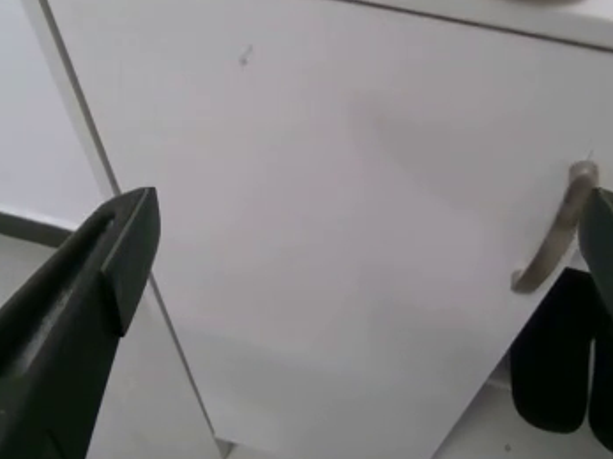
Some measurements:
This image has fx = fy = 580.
The surface at (366, 276) — depth?
Options: 25.5 cm | 38.7 cm
38.7 cm
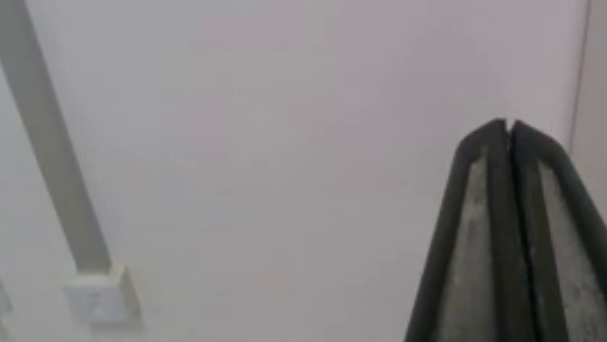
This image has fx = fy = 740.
The surface at (399, 103) — depth?
Options: 176.0 cm | 353.2 cm | 43.7 cm | 87.7 cm
87.7 cm
